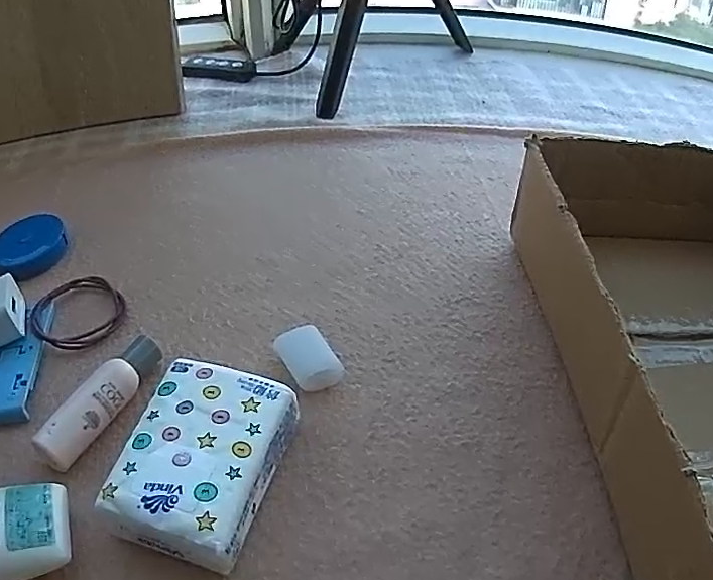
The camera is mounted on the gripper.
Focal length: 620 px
Depth order question: does the surface at <490, 447> come after the surface at <248, 162> going away from the camera? Answer yes or no.
no

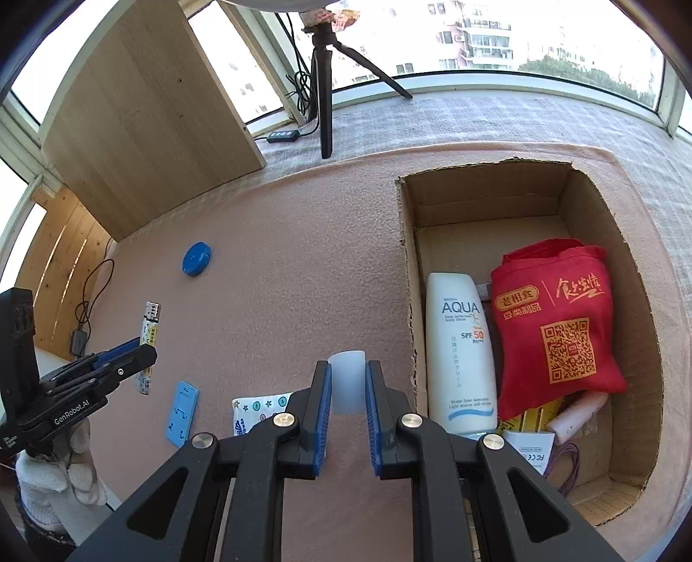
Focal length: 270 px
Depth order question: does the surface at <323, 231> come after the surface at <129, 292> going away from the camera? Answer yes or no.
no

